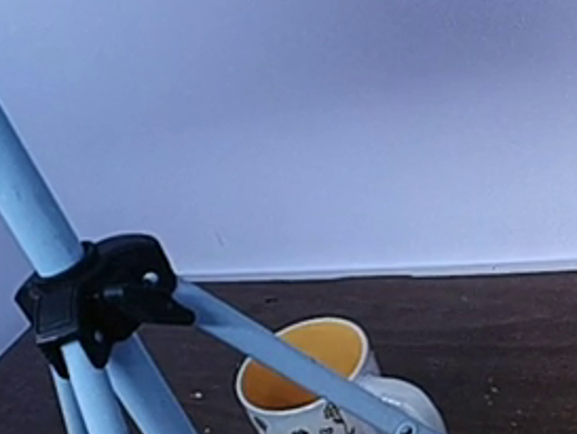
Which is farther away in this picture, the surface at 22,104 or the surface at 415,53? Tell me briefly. The surface at 22,104 is the more distant one.
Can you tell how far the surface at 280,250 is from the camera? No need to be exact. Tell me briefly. Close to 0.80m.
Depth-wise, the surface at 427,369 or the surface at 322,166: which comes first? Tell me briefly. The surface at 427,369, I think.
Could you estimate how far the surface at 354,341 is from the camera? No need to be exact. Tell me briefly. Looks like 0.46m.
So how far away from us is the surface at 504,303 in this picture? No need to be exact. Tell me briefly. It's 0.60m away.
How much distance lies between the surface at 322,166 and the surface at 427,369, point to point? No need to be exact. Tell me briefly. Straight line: 0.23m.
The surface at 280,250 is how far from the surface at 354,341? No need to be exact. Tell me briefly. The distance is about 0.35m.
